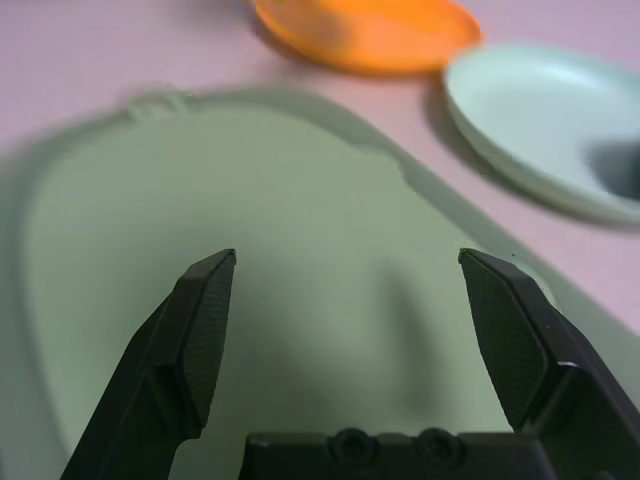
how far is the spot at pixel (366, 401) from the spot at pixel (280, 78) in real life
A: 51.5 centimeters
B: 24.2 centimeters
B
Given the spot at pixel (26, 212) and the spot at pixel (366, 401), return the one closer to the camera.
A: the spot at pixel (26, 212)
B: the spot at pixel (366, 401)
B
Could you estimate how far the spot at pixel (116, 457) is from the camera?
A: 6.4 centimeters
B: 26.4 centimeters
C: 3.1 centimeters
D: 13.0 centimeters
A
How far into the scene is the spot at pixel (123, 61), counting from the camera?
A: 6.7 centimeters
B: 17.8 centimeters
C: 10.9 centimeters
D: 29.1 centimeters
D
Find the depth of the spot at pixel (280, 78).
A: 29.8 centimeters
B: 15.7 centimeters
A
